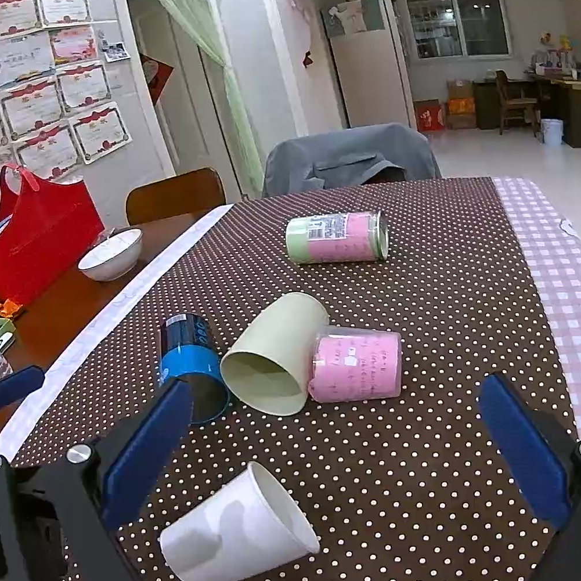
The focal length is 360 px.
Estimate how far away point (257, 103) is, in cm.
223.7
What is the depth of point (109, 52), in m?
1.116
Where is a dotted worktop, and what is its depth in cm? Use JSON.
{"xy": [392, 470], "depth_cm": 23.8}
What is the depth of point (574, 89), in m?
2.653
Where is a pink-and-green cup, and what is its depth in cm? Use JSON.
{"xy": [336, 238], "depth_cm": 46.9}
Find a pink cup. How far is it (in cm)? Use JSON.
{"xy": [357, 365], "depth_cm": 27.3}
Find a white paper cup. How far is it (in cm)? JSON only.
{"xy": [238, 528], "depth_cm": 15.1}
